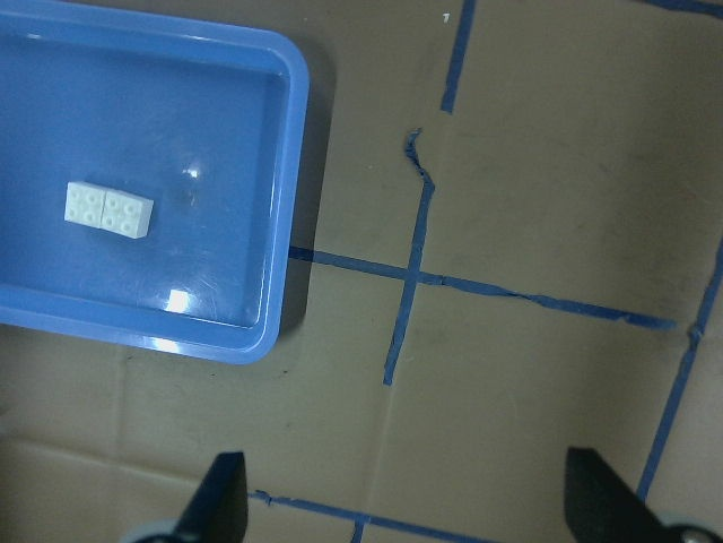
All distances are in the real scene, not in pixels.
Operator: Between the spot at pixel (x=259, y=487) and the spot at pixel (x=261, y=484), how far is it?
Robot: about 0.3 centimetres
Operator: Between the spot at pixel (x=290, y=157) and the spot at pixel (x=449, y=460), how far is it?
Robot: about 29.8 centimetres
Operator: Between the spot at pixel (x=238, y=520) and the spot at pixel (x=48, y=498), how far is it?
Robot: about 51.0 centimetres
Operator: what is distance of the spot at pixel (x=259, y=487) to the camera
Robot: about 49.5 centimetres
